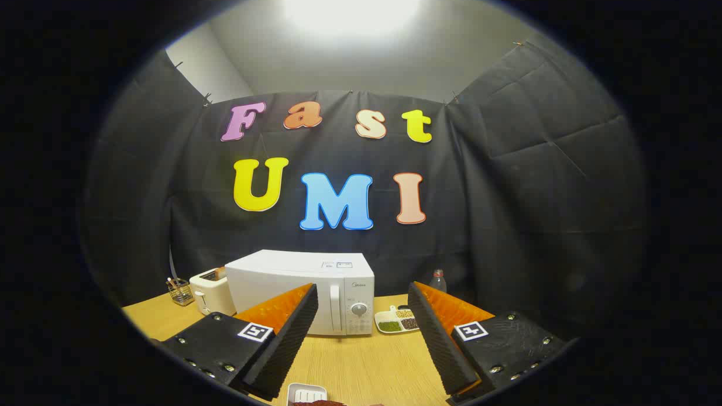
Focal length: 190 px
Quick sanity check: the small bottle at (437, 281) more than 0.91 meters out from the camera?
No.
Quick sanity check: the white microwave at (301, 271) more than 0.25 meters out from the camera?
Yes.
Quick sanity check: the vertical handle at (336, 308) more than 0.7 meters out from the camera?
No.
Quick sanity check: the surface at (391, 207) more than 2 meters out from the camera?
No.
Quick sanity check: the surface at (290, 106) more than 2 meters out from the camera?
No.
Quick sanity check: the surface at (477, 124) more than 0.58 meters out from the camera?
Yes.
